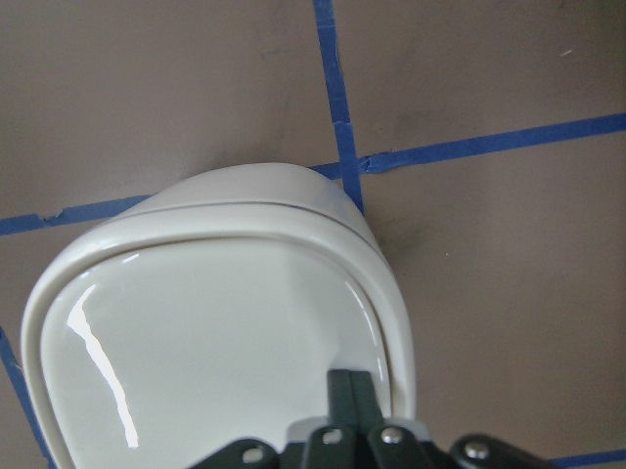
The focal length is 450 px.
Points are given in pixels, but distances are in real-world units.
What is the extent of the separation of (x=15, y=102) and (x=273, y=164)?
14.9cm

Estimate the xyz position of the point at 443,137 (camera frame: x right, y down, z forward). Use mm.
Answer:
(70, -53, 255)

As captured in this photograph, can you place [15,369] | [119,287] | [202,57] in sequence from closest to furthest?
[119,287], [202,57], [15,369]

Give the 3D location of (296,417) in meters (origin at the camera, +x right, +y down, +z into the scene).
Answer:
(-0.007, 0.062, 0.151)

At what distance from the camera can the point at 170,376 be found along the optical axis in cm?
14.5

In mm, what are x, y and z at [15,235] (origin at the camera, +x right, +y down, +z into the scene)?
(-185, 3, 274)

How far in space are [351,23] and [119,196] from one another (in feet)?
0.537

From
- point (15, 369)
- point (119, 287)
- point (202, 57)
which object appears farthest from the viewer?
point (15, 369)

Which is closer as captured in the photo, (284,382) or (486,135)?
(284,382)

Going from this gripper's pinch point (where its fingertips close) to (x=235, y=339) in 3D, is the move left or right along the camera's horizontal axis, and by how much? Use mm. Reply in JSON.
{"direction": "left", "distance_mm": 37}

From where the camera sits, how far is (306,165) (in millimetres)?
260

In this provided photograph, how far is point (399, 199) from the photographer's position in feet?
0.873

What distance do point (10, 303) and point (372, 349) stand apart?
259 millimetres

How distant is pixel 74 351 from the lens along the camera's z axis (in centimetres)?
14.2

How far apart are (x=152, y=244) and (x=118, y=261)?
0.011 metres

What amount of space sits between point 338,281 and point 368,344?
24mm

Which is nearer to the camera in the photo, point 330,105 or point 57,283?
point 57,283

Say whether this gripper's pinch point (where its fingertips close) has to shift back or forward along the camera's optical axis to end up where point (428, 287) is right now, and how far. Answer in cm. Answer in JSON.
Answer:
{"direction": "forward", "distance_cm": 12.4}

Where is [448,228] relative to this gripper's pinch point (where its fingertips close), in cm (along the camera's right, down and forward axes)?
(6.7, -6.2, 11.2)

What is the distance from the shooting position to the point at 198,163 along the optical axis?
0.853 feet

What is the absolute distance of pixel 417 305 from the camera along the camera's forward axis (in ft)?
0.942

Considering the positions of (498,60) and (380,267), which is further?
(498,60)

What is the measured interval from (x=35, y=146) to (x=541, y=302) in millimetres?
318

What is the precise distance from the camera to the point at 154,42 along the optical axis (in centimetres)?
24.0

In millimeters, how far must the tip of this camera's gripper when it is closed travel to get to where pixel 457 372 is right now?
168

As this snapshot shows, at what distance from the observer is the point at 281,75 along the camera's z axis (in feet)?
0.805

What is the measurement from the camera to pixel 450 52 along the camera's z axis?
0.241 m
